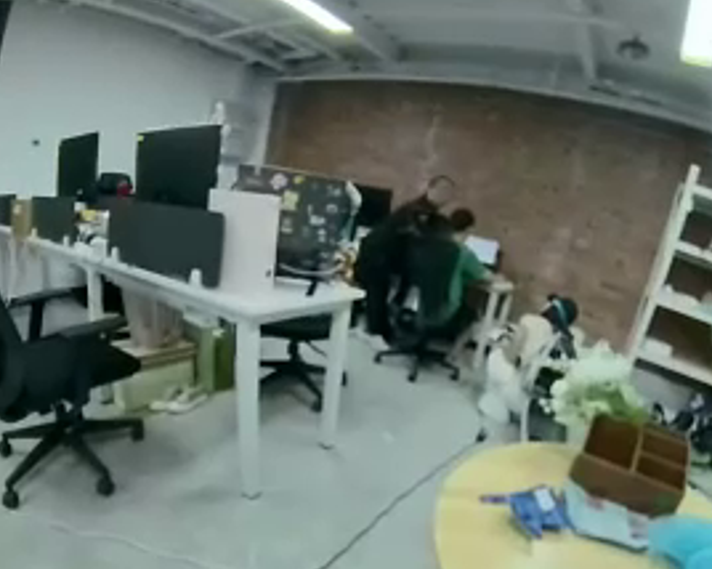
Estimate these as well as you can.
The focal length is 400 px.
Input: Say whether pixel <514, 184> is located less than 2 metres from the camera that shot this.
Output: no
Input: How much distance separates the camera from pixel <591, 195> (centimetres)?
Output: I'd estimate 325.7 centimetres.
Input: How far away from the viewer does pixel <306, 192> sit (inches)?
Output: That's 55.7 inches.
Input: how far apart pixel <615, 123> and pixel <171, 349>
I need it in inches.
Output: Around 149.6 inches, point to point.
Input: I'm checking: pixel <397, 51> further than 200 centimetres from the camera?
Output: yes
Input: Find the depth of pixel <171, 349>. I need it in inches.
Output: Depth: 82.1 inches.
